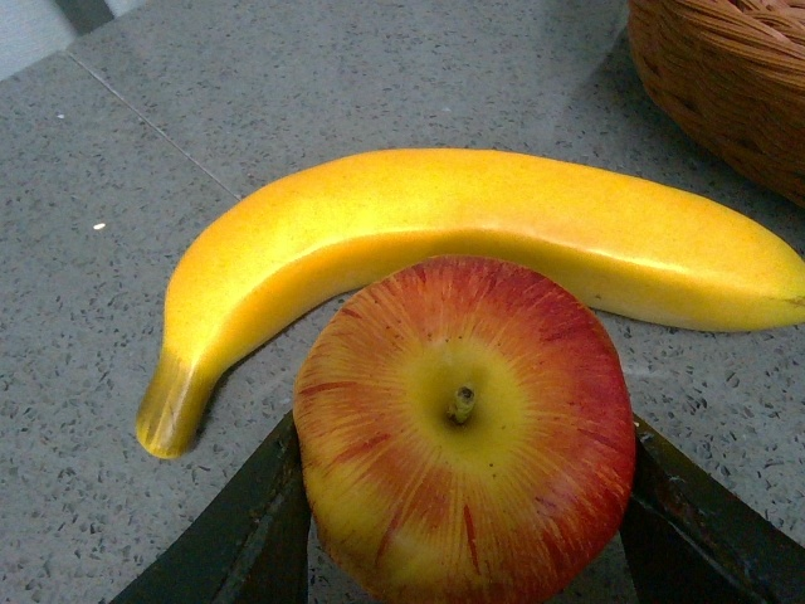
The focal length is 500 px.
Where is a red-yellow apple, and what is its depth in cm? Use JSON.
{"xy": [462, 412], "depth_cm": 7.8}
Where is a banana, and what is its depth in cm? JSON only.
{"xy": [644, 251], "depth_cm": 13.3}
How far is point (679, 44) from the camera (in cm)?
15.3
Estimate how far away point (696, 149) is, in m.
0.19
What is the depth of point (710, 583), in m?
0.07
